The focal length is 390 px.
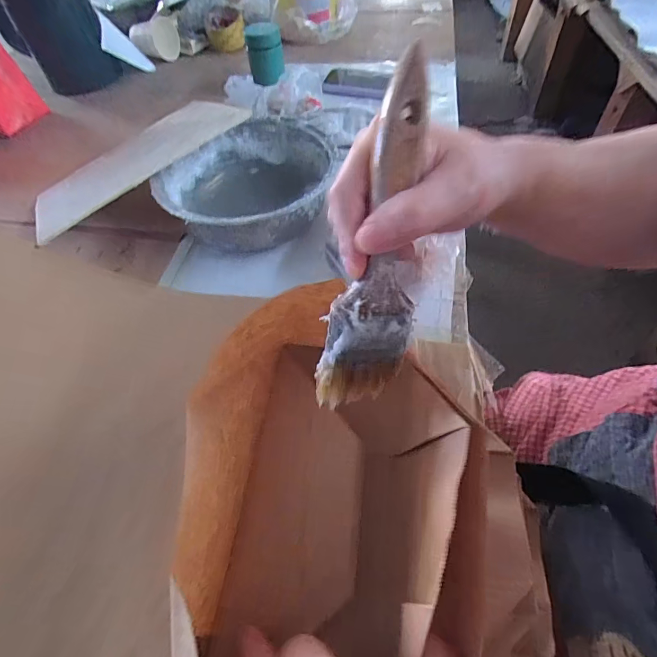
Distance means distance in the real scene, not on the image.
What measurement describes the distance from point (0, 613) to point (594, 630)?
381mm

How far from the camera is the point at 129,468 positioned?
0.970 feet

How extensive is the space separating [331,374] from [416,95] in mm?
141

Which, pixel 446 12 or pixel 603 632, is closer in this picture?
pixel 603 632

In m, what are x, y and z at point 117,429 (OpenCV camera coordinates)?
(-0.174, 0.083, 0.321)

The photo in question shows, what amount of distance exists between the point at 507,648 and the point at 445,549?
94mm

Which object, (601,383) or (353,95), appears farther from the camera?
(353,95)

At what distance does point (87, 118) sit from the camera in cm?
73.7

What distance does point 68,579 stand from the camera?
10.16 inches

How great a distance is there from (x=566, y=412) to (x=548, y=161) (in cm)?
25.9

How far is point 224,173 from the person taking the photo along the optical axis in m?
0.534

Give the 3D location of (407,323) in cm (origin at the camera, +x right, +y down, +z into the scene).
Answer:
(4.4, -0.2, 21.6)

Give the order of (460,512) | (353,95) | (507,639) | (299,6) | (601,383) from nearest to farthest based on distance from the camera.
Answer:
1. (460,512)
2. (507,639)
3. (601,383)
4. (353,95)
5. (299,6)

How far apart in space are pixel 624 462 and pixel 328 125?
0.564 m

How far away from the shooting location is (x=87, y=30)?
74.8 cm

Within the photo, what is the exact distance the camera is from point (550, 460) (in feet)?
1.103

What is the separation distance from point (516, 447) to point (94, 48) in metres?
1.009

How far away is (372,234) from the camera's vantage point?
178mm

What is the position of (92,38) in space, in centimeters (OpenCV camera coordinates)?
(-45.8, -56.4, 75.7)

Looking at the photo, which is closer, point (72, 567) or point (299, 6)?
point (72, 567)

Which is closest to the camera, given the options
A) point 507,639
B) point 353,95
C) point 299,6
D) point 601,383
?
point 507,639

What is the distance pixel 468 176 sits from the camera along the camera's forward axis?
183 mm

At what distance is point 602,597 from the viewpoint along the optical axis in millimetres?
251
